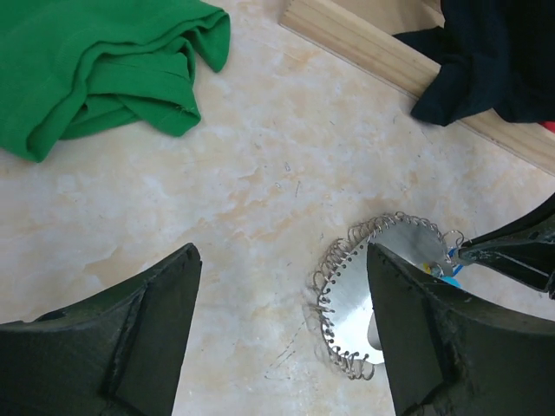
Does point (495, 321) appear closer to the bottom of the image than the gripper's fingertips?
Yes.
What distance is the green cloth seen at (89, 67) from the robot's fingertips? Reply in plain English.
Straight-line range from the fingertips to the green cloth seen at (89, 67): 20.7 centimetres.
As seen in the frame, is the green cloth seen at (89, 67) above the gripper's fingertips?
Yes.
